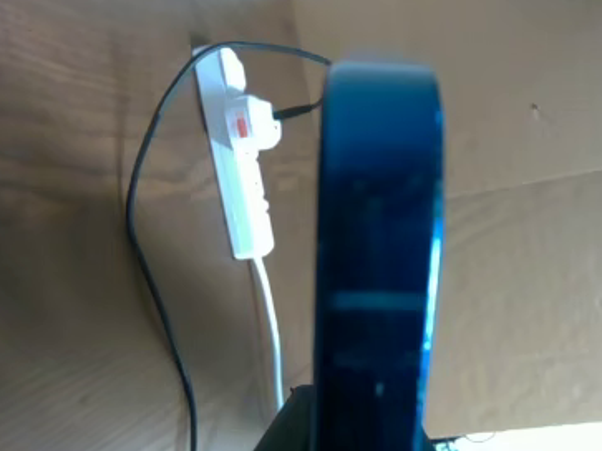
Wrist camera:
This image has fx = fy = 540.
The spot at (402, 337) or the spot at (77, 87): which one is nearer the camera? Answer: the spot at (402, 337)
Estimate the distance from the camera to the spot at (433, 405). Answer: about 92.6 centimeters
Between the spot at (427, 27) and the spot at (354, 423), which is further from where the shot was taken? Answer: the spot at (427, 27)
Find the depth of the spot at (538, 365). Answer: about 86.0 centimeters
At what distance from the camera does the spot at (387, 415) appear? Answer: about 5.7 centimeters
